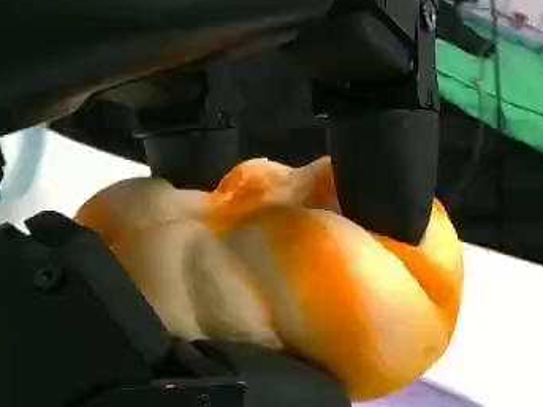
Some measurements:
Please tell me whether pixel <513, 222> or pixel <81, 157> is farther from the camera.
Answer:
pixel <513, 222>
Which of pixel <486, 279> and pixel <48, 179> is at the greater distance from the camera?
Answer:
pixel <486, 279>
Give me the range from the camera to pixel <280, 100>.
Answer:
713 millimeters
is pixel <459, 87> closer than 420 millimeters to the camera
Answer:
no
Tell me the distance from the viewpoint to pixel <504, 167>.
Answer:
729 millimeters
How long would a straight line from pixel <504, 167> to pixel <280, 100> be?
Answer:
280 millimeters
